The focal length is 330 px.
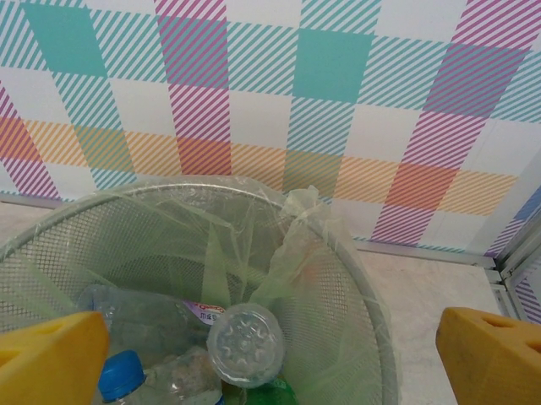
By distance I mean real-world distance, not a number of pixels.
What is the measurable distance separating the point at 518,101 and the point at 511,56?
64mm

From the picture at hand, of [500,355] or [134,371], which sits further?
[134,371]

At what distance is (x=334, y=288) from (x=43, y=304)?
21.7cm

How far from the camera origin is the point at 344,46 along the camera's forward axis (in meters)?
0.398

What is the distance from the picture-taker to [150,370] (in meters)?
0.280

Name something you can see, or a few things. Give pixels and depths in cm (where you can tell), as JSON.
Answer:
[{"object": "green bottle", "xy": [277, 393]}, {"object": "blue cap", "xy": [118, 375], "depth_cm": 23.2}]

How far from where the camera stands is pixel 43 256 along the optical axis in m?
0.240

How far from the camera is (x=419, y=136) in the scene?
0.468 meters

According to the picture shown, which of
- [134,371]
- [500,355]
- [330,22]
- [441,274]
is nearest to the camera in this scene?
[500,355]

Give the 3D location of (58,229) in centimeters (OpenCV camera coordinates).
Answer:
(-15.4, 1.9, 24.4)

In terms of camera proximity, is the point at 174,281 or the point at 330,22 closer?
the point at 174,281

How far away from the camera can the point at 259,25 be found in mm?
394

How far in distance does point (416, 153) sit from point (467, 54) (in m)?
0.144

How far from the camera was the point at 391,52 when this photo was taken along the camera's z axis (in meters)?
0.395

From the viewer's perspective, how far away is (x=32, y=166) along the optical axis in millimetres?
613

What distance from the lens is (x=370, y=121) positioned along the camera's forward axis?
462mm

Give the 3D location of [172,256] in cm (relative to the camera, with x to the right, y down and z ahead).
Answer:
(-9.3, 5.1, 32.5)

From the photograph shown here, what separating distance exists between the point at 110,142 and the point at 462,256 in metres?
0.657
